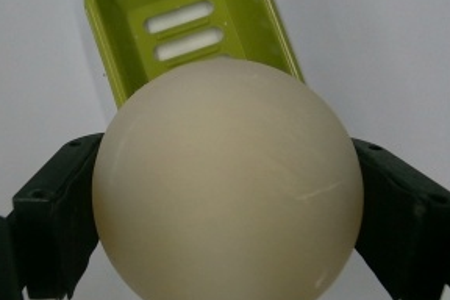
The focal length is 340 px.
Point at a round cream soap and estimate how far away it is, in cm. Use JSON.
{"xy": [228, 185], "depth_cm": 7.2}
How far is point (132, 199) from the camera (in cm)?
7.6
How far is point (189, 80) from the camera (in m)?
0.077
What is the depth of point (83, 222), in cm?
7.9
